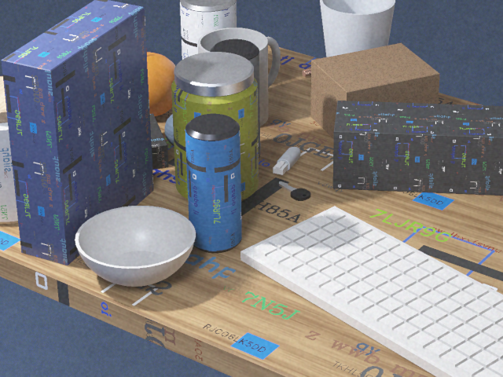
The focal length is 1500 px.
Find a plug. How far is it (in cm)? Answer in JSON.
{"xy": [287, 160], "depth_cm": 163.5}
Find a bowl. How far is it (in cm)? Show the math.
Pixel: (135, 244)
Endpoints: (76, 246), (192, 246)
Apparent size = 192 - 76 = 116 px
Actual size ≈ 11.2 cm
Depth = focal length * actual size / apparent size = 1500 * 11.2 / 116 = 144.8 cm
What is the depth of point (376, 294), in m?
1.399
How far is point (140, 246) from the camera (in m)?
1.497
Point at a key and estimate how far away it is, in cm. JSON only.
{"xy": [296, 192], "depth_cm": 159.6}
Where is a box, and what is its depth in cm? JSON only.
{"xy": [78, 125], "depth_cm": 144.1}
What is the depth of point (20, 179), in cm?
145.6
